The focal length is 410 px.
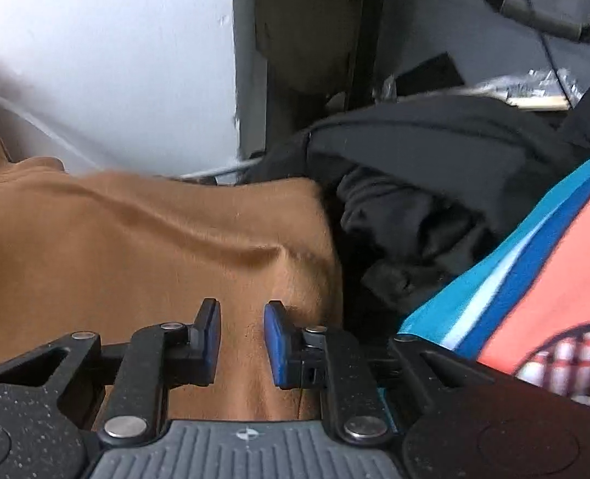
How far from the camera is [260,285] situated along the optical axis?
0.20 meters

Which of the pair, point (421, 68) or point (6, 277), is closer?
point (6, 277)

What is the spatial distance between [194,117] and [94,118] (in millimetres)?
78

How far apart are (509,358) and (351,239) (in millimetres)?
136

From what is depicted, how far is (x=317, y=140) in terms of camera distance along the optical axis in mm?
232

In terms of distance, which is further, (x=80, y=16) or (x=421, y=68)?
(x=421, y=68)

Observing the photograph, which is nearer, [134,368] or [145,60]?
[134,368]

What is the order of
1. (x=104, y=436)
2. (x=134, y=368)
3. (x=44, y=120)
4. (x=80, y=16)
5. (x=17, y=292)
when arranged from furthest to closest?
1. (x=44, y=120)
2. (x=80, y=16)
3. (x=17, y=292)
4. (x=134, y=368)
5. (x=104, y=436)

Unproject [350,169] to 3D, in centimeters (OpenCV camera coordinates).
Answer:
(3.2, -3.9, 22.5)

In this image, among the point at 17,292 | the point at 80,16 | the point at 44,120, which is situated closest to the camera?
the point at 17,292

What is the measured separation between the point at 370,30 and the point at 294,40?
13.1cm

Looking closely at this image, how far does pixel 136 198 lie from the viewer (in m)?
0.21

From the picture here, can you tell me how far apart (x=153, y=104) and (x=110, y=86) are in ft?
0.12

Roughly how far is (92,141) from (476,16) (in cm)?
38.4

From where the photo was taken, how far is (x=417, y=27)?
37.3 cm

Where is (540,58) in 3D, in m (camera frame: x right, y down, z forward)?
(0.258, -0.176, 0.333)

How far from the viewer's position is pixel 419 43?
0.38 meters

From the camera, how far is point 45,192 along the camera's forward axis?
20.1 centimetres

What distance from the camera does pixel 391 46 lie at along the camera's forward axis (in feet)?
1.28

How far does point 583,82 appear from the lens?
1.002 ft

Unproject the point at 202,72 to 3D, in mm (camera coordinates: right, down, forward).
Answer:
(-61, -113, 255)

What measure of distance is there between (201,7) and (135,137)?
0.12m

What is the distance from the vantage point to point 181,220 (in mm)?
211
